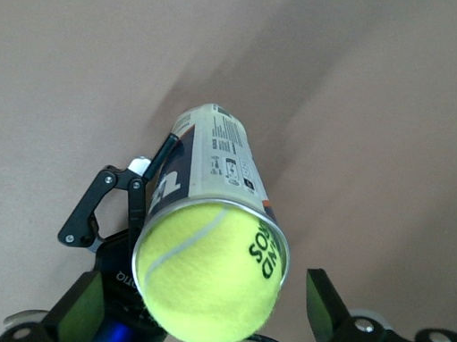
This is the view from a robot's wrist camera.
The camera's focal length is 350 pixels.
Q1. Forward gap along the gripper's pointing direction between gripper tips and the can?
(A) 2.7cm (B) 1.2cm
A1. A

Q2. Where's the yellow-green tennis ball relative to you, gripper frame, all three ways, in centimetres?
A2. Right 0.3cm, up 1.4cm, back 1.8cm

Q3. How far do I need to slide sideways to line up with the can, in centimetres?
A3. Right 0.1cm

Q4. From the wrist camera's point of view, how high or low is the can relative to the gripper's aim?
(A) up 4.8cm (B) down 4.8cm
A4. A

